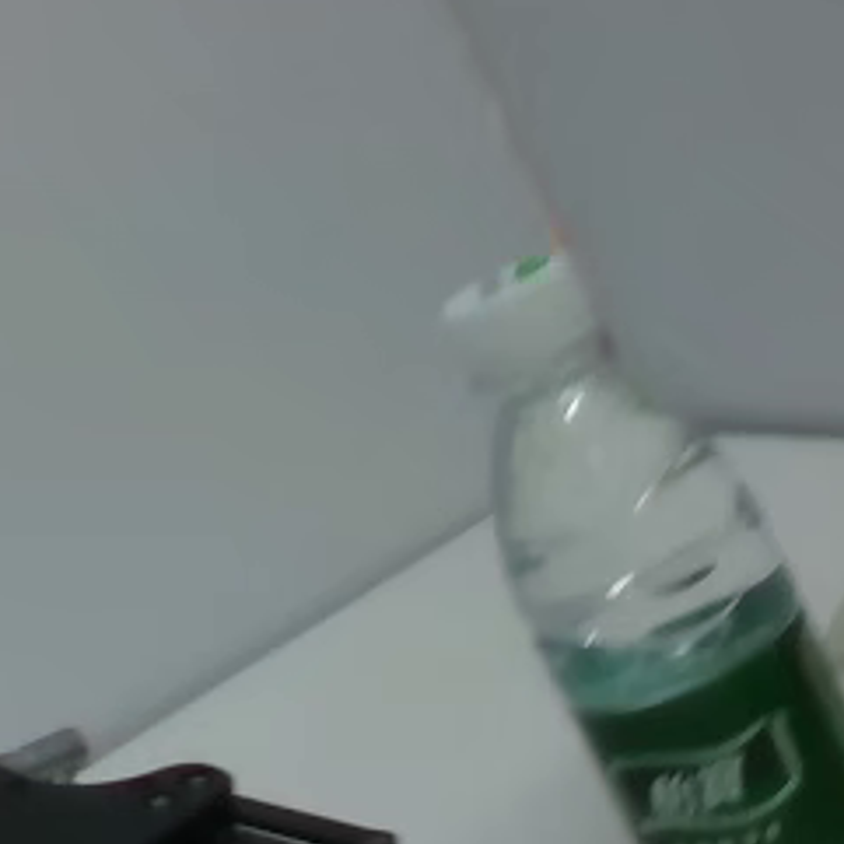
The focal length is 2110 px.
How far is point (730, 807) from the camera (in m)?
0.475
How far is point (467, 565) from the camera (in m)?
0.908
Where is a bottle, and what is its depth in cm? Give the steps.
Location: (646, 569)
Edges: (553, 679), (786, 573)
Size in pixels = sqrt((786 - 553)**2 + (679 - 573)**2) = 256 px
Real size ~ 5.7 cm
Distance from the camera = focal length * real size / size in pixels = 2110 * 5.7 / 256 = 47.0 cm
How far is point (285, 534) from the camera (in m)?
0.933
